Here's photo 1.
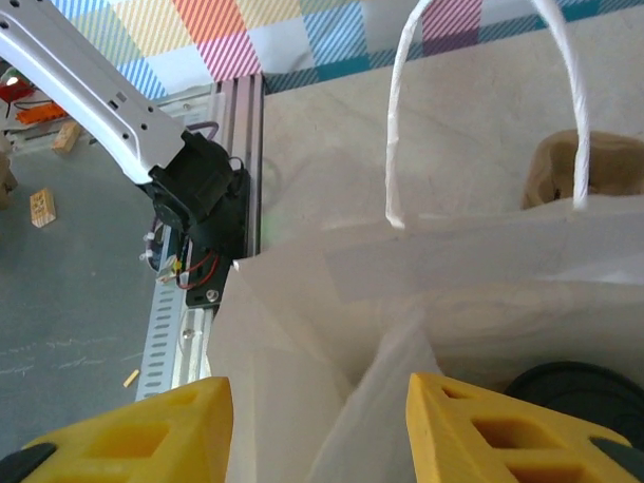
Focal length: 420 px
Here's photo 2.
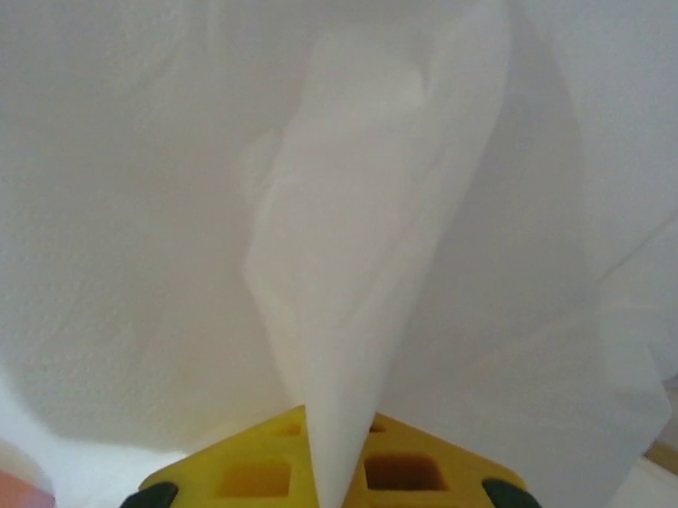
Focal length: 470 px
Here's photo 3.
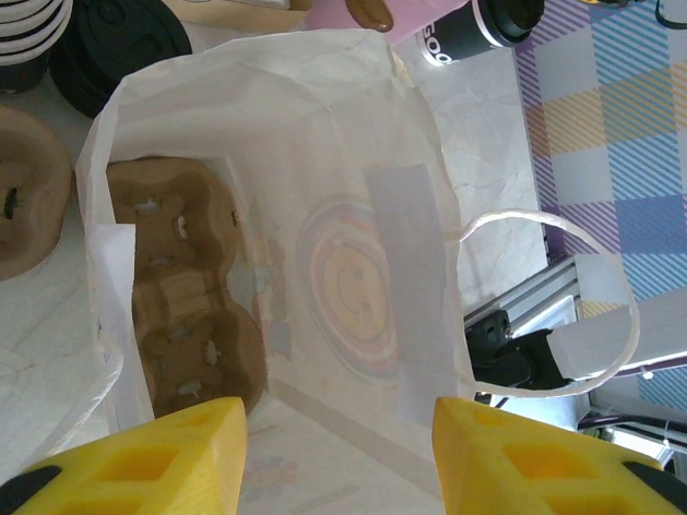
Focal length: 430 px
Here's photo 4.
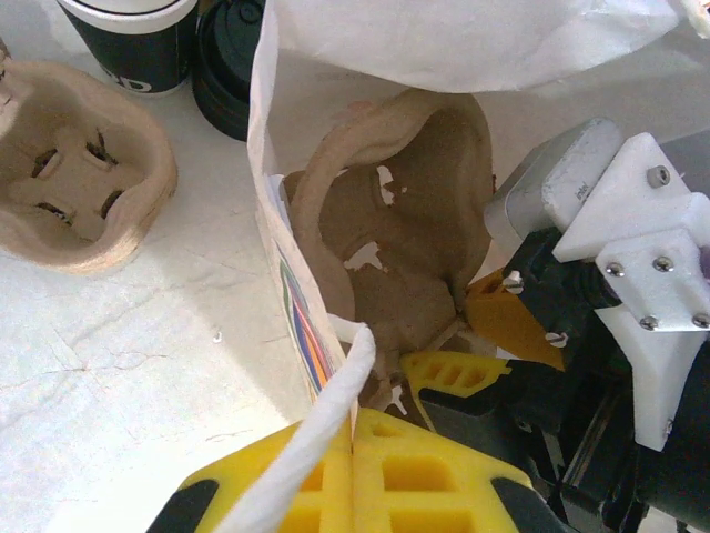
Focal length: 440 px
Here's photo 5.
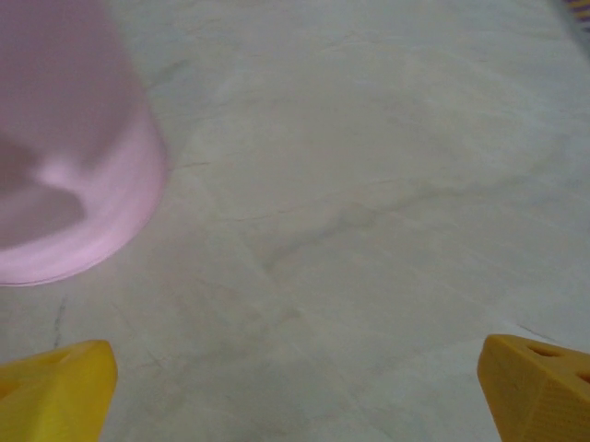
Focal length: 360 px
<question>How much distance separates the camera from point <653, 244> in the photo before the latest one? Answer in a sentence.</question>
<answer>The z-distance from the camera to point <653, 244> in the photo before the latest one is 9.0 centimeters.</answer>
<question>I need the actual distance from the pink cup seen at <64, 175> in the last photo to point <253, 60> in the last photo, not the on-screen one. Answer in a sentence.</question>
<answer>Point <253, 60> in the last photo lies at a distance from the pink cup seen at <64, 175> in the last photo of about 13.2 centimeters.</answer>
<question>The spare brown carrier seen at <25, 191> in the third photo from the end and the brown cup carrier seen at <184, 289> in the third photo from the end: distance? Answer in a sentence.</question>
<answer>The segment joining the spare brown carrier seen at <25, 191> in the third photo from the end and the brown cup carrier seen at <184, 289> in the third photo from the end has a length of 12.2 centimeters.</answer>
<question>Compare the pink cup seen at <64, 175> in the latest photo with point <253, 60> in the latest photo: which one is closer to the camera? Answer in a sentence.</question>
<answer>In the depth comparison of the pink cup seen at <64, 175> in the latest photo and point <253, 60> in the latest photo, the closer one is the pink cup seen at <64, 175> in the latest photo.</answer>
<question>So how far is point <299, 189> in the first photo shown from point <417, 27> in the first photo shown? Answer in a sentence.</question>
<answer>In the real scene, point <299, 189> in the first photo shown and point <417, 27> in the first photo shown are separated by 33.5 centimeters, point to point.</answer>
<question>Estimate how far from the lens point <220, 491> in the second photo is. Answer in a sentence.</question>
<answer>The camera is separated from point <220, 491> in the second photo by 6.4 centimeters.</answer>
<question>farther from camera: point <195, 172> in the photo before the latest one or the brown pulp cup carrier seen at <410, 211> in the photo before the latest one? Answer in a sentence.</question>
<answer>Given point <195, 172> in the photo before the latest one and the brown pulp cup carrier seen at <410, 211> in the photo before the latest one, the farther one from the lens is point <195, 172> in the photo before the latest one.</answer>
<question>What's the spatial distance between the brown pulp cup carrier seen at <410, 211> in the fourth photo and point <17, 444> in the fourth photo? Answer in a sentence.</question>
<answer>distance from the brown pulp cup carrier seen at <410, 211> in the fourth photo to point <17, 444> in the fourth photo is roughly 28.5 centimeters</answer>
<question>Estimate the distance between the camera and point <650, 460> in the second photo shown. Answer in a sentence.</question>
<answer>Looking through the camera, point <650, 460> in the second photo shown is about 38.1 centimeters away.</answer>
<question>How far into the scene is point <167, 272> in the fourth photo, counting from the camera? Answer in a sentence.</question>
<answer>The image puts point <167, 272> in the fourth photo at a depth of 31.2 centimeters.</answer>
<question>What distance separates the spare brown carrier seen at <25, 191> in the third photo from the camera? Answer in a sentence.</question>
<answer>Relative to the camera, the spare brown carrier seen at <25, 191> in the third photo sits at a depth of 27.9 centimeters.</answer>
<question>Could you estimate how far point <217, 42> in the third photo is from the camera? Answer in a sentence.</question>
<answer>Point <217, 42> in the third photo is at a depth of 38.9 centimeters.</answer>
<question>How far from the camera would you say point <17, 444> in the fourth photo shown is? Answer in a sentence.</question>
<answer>In camera coordinates, point <17, 444> in the fourth photo shown has a depth of 27.4 centimeters.</answer>
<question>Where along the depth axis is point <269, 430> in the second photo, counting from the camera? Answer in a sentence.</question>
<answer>The camera sees point <269, 430> in the second photo at a depth of 7.8 centimeters.</answer>
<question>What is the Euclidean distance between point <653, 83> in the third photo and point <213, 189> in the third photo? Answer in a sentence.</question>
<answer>The vector from point <653, 83> in the third photo to point <213, 189> in the third photo has a length of 61.2 centimeters.</answer>
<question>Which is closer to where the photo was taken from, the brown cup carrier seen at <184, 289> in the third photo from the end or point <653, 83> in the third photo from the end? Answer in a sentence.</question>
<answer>For the brown cup carrier seen at <184, 289> in the third photo from the end versus point <653, 83> in the third photo from the end, closer to the camera is the brown cup carrier seen at <184, 289> in the third photo from the end.</answer>
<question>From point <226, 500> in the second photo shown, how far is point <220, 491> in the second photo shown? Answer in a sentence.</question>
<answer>In the real scene, point <226, 500> in the second photo shown and point <220, 491> in the second photo shown are separated by 0.6 centimeters, point to point.</answer>
